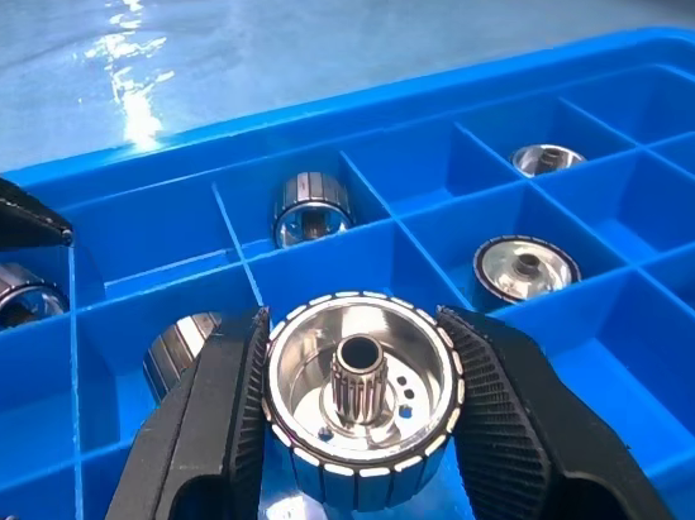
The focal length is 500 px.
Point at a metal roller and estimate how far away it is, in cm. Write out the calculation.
Pixel: (363, 400)
Endpoints: (353, 508), (374, 293)
Span in the image = sqrt((374 - 353)^2 + (508 - 293)^2) = 216 px
Real span: about 3.8 cm
Distance = focal length * real span / span in the image = 500 * 3.8 / 216 = 8.8 cm
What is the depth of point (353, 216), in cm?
19.3
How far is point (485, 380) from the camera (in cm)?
7.7
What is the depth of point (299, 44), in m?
0.398
